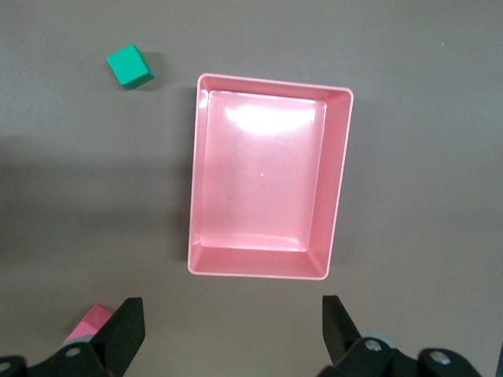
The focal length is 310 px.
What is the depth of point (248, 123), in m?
0.559
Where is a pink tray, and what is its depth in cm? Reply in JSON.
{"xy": [271, 137], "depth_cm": 56.7}
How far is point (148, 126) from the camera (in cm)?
54.9
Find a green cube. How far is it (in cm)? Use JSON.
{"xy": [128, 63], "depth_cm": 48.0}
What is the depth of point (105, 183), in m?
0.564
